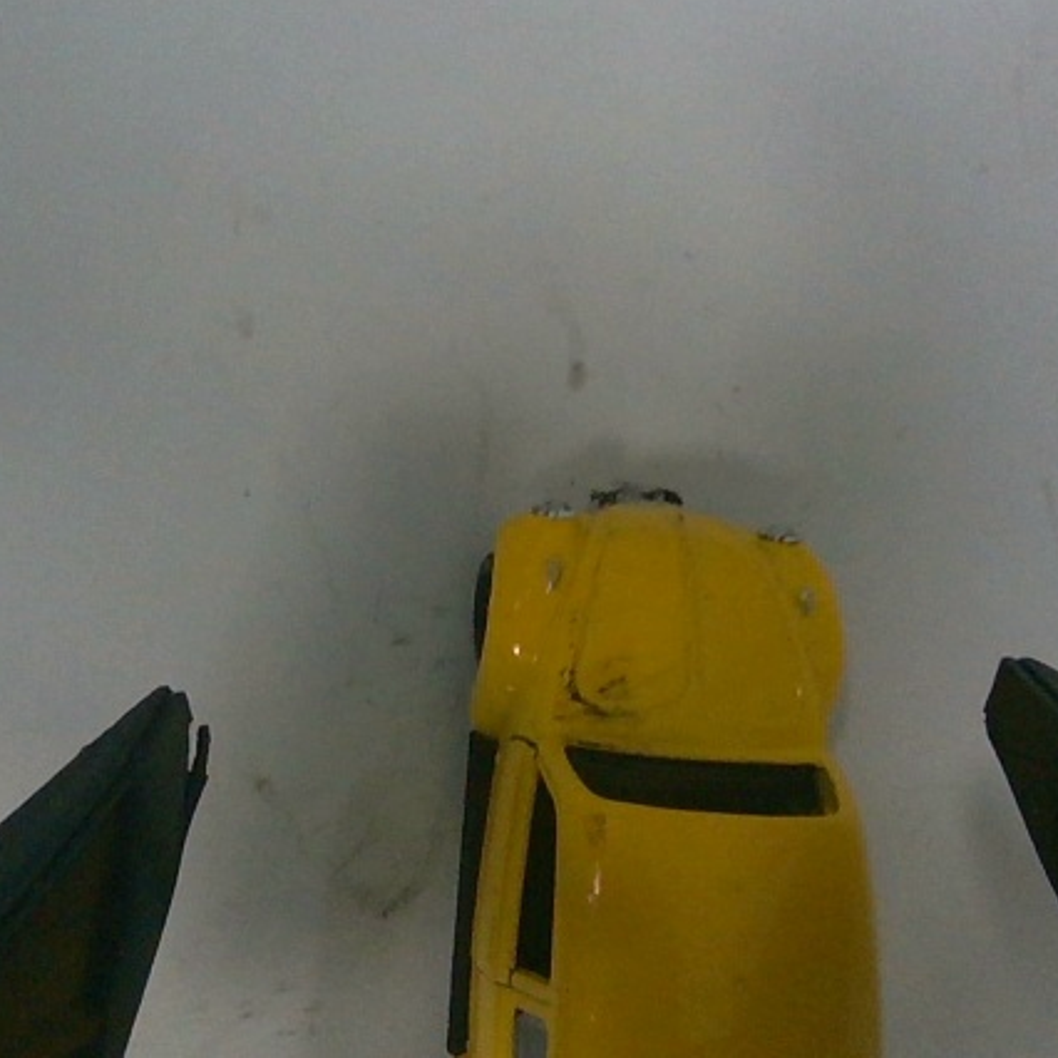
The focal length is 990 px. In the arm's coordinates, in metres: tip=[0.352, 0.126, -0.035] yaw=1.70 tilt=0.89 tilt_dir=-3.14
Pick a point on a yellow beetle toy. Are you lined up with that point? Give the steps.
Yellow beetle toy: pixel (669, 810)
Spot straight below the gripper: (545, 697)
Error right in the picture ≈ 0.010 m
Error up in the picture ≈ -0.011 m
Picture right, in the arm's axes = (cos(yaw), sin(yaw)) = (cos(1.70), sin(1.70)) = (-0.129, 0.992)
Picture up, in the arm's axes = (-sin(yaw), cos(yaw)) = (-0.992, -0.129)
Move = error right × picture right + error up × picture up = 0.010 × (-0.129, 0.992) + (-0.011) × (-0.992, -0.129) = (0.010, 0.011) m
New position = tip + move = (0.352, 0.126) + (0.010, 0.011) = (0.362, 0.137) m
Distance to move = √(0.010² + 0.011²) = 0.015 m
Lined up (within 0.02 m)? 0.015 < 0.02, so yes
